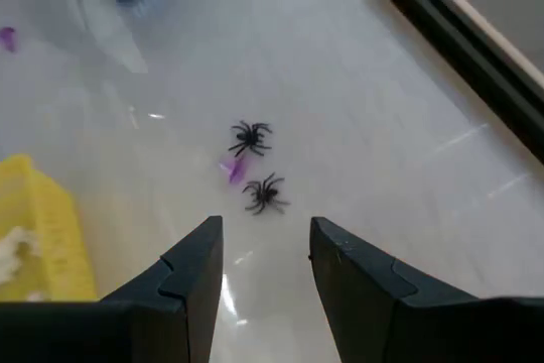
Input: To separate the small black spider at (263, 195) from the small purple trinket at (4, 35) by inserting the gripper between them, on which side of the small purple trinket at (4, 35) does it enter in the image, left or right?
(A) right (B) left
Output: A
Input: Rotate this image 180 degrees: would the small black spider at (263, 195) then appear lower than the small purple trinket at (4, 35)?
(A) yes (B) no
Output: B
